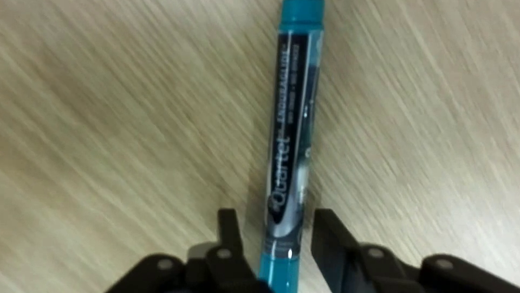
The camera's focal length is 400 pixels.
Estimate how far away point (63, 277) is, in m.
0.180
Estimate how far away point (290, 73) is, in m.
0.136
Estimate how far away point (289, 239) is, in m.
0.157
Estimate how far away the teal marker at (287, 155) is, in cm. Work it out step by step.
Physical size ≈ 1.5 cm
Edge pixels: (270, 154), (310, 158)
Size in pixels = √((310 - 270)² + (158 - 154)²) = 40 px
Depth = focal length × physical size / size in pixels = 400 × 1.5 / 40 = 15.0 cm
